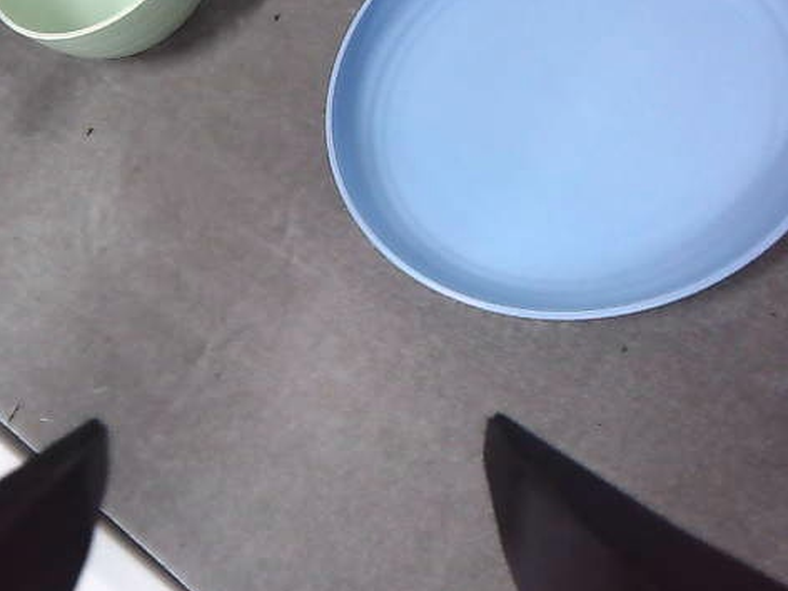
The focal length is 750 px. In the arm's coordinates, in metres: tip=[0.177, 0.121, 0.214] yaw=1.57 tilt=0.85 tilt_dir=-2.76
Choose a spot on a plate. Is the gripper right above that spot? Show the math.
Plate: pixel (573, 97)
Where the gripper would land: (494, 524)
Error right in the picture: about 0.052 m
Error up in the picture: about 0.174 m
Picture right, in the arm's axes = (cos(yaw), sin(yaw)) = (cos(1.57), sin(1.57)) = (0.001, 1.000)
Picture up, in the arm's axes = (-sin(yaw), cos(yaw)) = (-1.000, 0.001)
Move = error right * picture right + error up * picture up = 0.052 * (0.001, 1.000) + 0.174 * (-1.000, 0.001) = (-0.174, 0.052) m
New position = tip + move = (0.177, 0.121) + (-0.174, 0.052) = (0.003, 0.173) m
Distance to move = sqrt((-0.174)^2 + 0.052^2) = 0.182 m
Lined up (within 0.02 m)? 0.182 >= 0.02, so no
